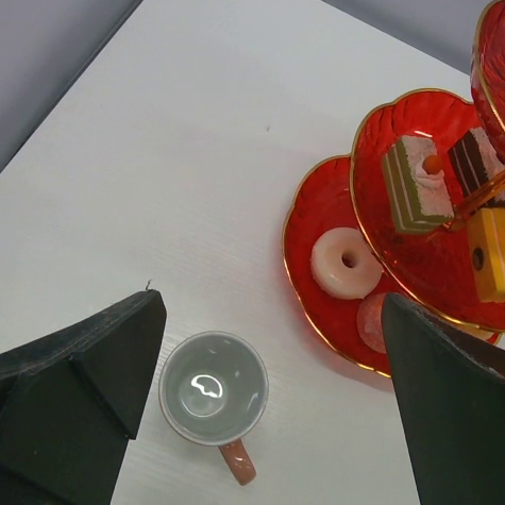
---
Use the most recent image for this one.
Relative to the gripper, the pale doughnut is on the right.
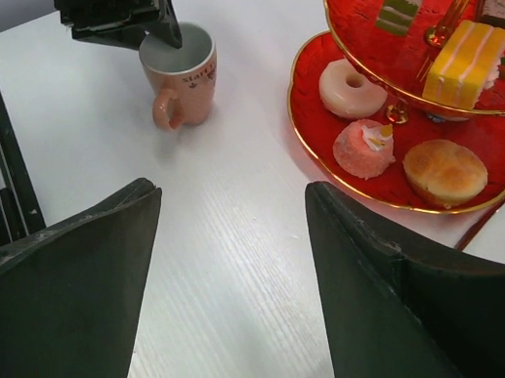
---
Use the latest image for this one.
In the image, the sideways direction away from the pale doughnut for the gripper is left.
